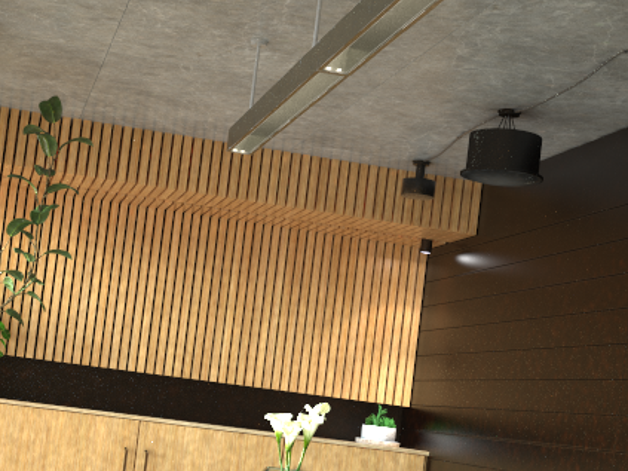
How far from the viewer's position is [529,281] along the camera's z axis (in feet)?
32.0

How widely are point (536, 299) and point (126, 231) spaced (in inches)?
144

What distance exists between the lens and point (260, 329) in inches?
454

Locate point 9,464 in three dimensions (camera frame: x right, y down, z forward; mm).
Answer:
(-2424, 1820, 10241)

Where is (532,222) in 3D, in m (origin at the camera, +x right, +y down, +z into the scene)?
(1.58, -0.09, 9.87)

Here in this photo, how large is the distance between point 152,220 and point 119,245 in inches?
14.2

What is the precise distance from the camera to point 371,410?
39.0ft

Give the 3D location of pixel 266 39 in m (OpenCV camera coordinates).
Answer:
(-0.28, -1.10, 7.56)

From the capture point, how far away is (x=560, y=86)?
7.93 m

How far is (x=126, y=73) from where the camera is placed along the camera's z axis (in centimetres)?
863

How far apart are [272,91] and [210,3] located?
2.32 ft

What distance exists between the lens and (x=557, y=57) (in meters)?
7.36

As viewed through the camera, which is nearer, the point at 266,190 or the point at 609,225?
the point at 609,225

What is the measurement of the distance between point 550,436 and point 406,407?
3002 mm

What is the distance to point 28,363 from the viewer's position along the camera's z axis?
439 inches

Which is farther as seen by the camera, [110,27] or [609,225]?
[609,225]

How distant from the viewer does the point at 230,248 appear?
11523 mm

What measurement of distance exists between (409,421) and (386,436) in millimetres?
409

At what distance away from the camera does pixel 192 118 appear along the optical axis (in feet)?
31.9

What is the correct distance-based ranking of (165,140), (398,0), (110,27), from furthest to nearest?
(165,140)
(110,27)
(398,0)

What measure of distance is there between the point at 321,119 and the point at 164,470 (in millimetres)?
3220

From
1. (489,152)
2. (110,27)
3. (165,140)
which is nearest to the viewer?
(110,27)
